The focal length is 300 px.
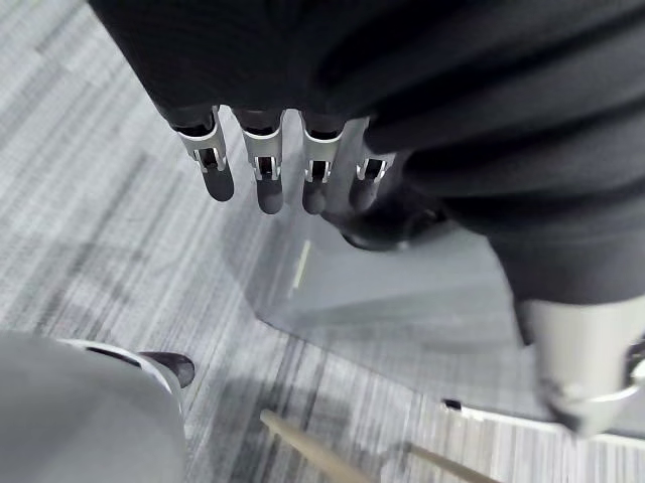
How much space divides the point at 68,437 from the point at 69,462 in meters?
0.011

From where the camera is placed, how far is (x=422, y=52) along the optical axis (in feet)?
0.168

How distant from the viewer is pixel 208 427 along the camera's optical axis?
0.523m

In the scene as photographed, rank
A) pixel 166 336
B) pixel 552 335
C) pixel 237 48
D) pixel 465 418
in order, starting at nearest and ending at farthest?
pixel 237 48, pixel 552 335, pixel 166 336, pixel 465 418

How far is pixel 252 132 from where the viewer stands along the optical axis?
0.412 feet

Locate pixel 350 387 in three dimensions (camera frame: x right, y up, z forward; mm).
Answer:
(44, -304, 672)

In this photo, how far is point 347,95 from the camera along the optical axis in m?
0.066

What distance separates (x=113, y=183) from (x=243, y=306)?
0.311 m

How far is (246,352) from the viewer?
0.578m

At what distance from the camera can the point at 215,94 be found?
0.079 meters

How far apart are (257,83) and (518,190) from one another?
0.068m

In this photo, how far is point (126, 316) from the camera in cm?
49.9

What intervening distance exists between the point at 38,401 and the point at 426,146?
0.650 ft

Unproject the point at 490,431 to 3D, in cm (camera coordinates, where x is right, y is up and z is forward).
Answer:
(44.6, -50.5, 85.0)

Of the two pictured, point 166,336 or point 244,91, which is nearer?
point 244,91

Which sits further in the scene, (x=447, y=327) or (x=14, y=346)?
(x=447, y=327)

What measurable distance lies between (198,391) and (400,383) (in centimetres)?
46.2

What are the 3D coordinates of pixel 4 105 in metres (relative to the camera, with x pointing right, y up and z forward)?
(-0.520, 0.232, 0.478)

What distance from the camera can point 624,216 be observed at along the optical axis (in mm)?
72

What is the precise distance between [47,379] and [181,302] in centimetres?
40.5

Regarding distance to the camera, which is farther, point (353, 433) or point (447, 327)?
point (353, 433)

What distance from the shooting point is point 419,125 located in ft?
0.216

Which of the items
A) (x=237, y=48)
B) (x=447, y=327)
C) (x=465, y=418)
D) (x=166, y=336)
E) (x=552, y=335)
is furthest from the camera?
(x=465, y=418)
